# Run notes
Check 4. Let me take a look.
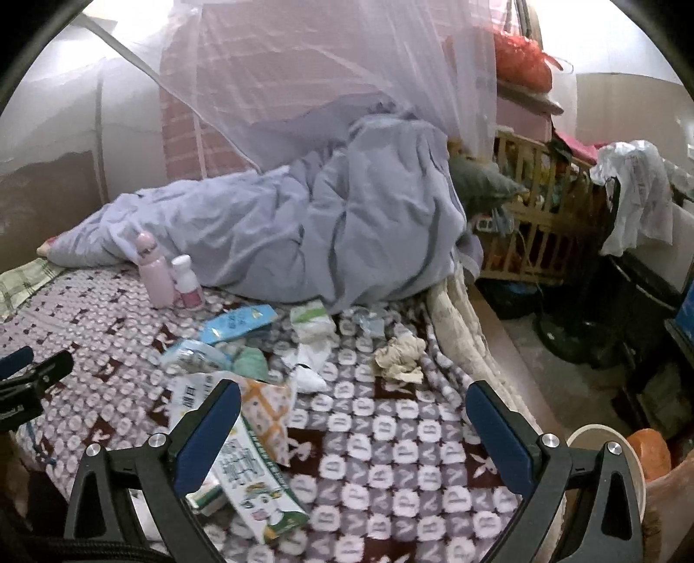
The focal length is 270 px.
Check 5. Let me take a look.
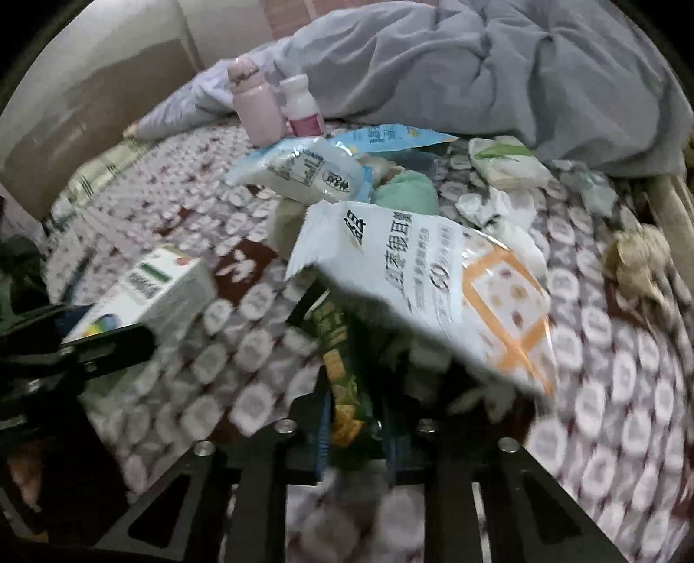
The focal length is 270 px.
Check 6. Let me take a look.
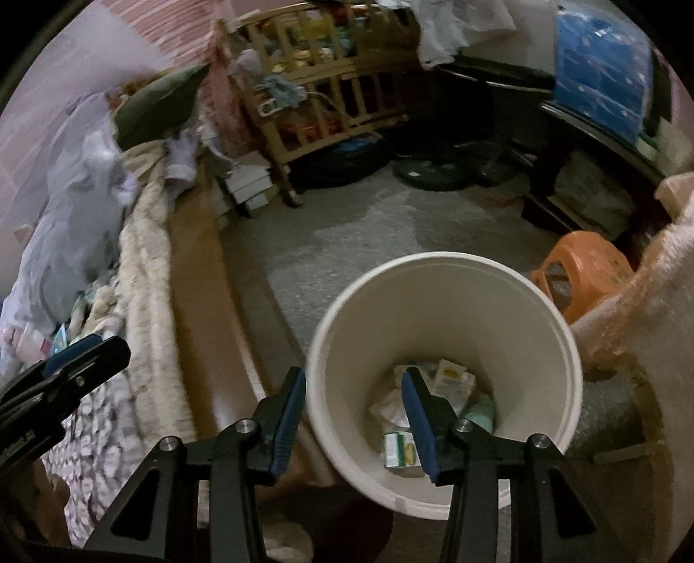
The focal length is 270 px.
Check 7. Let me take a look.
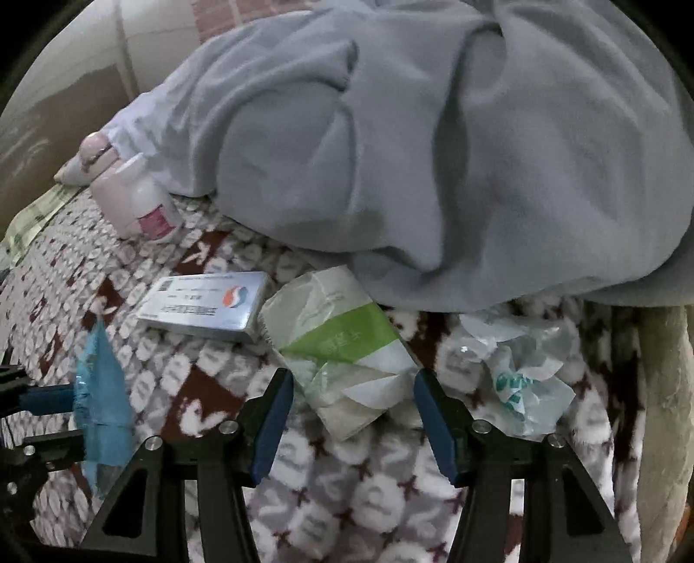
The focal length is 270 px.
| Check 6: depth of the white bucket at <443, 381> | 0.385 metres |
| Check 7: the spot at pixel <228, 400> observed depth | 0.136 metres |
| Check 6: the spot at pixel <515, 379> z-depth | 0.303 metres |
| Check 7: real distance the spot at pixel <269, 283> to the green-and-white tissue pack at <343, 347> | 0.079 metres |
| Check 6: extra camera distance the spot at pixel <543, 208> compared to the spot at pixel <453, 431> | 0.590 metres |
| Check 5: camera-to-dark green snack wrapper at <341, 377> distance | 0.101 metres |
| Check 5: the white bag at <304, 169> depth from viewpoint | 0.125 metres |
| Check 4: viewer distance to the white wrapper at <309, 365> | 0.334 metres |
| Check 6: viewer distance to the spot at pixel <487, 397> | 0.363 metres |
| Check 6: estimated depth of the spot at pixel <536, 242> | 0.704 metres |
